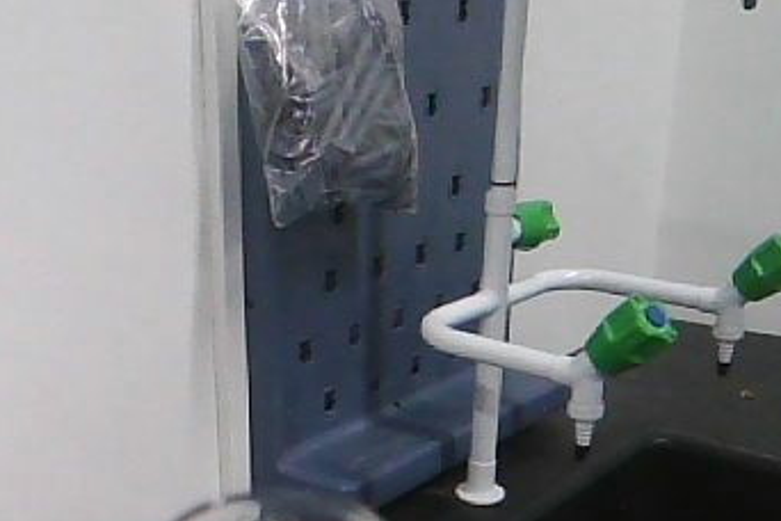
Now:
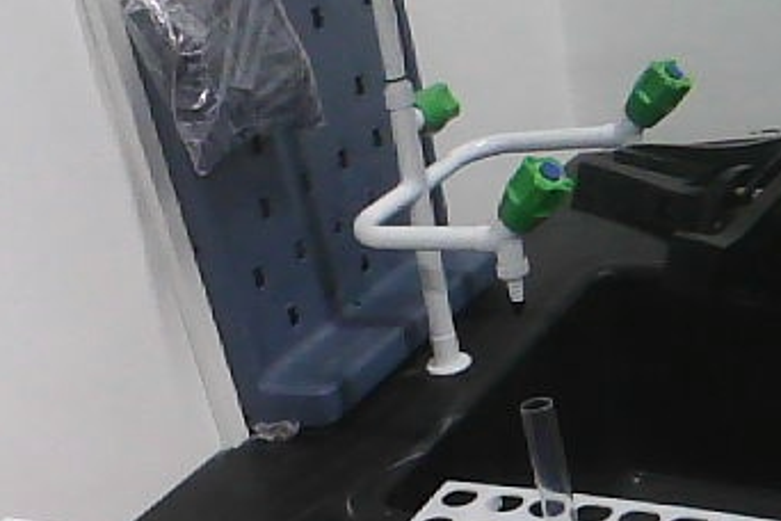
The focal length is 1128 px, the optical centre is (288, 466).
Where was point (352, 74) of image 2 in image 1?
[451, 172]
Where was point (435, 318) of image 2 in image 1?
[478, 441]
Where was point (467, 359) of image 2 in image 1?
[500, 493]
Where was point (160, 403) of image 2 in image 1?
[168, 456]
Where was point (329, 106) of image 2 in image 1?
[423, 195]
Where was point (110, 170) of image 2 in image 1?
[181, 198]
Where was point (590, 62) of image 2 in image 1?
[681, 227]
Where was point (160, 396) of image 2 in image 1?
[170, 449]
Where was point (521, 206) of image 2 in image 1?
[615, 345]
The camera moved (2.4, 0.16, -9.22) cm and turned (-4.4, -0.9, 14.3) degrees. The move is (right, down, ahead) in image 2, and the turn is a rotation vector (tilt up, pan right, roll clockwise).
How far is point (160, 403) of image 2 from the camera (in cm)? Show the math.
Same point in image 1: (168, 456)
Lens distortion: small
With the camera's turn undone = (168, 456) rotated by (4.4, 0.9, -14.3) degrees = (176, 398)
Shift in x = 176 - 160 = 16 px
Pixels from centre = 176 - 288 = -112 px
Depth = (focal length × move right - pixels from centre × move ahead) / shift = (1128 × 2.4 - (-112) × (-9.22)) / 16 = (2707.2 - 1032.64) / 16 = 1674.56 / 16 = 104.7 cm
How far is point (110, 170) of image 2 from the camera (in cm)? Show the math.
Same point in image 1: (181, 198)
Lens distortion: small
With the camera's turn undone = (181, 198) rotated by (4.4, 0.9, -14.3) degrees = (122, 140)
Shift in y = 140 - 170 = -30 px
Pixels from centre = 140 - 466 = -326 px
Depth = (focal length × move down - pixels from centre × move ahead) / shift = (1128 × 0.16 - (-326) × (-9.22)) / (-30) = (180.48 - 3005.72) / (-30) = -2825.24 / (-30) = 94.2 cm
